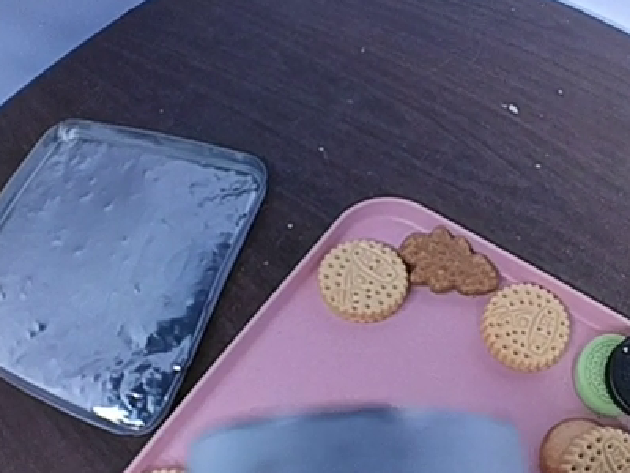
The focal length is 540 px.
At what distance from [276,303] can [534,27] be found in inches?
13.07

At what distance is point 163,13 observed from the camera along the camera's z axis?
0.464 metres

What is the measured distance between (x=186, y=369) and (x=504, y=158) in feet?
0.774

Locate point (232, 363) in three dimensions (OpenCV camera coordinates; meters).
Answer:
(-0.043, 0.064, 0.265)

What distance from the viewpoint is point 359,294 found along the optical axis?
27.5cm

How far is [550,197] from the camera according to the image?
31.3 centimetres

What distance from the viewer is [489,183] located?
12.76 inches

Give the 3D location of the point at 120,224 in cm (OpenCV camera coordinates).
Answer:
(-12.4, -0.7, 32.5)

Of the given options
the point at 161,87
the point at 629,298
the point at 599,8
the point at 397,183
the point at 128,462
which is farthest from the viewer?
the point at 599,8

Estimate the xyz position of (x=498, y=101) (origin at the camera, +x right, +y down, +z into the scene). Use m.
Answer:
(0.132, -0.098, 0.364)

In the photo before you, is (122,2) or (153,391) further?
(122,2)

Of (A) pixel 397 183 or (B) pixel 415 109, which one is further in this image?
(B) pixel 415 109

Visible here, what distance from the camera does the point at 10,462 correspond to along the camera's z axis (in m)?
0.247

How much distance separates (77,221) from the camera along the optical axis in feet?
1.081

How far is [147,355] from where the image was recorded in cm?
27.6

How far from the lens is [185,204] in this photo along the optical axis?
0.329 m

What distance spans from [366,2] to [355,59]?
86 mm

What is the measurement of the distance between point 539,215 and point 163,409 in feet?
0.798

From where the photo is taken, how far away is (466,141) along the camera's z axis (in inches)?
13.59

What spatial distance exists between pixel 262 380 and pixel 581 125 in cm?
28.0

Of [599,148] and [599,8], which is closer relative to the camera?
[599,148]

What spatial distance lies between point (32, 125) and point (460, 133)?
335 mm

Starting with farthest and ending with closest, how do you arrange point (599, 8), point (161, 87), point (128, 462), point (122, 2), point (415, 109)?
point (122, 2) → point (599, 8) → point (161, 87) → point (415, 109) → point (128, 462)
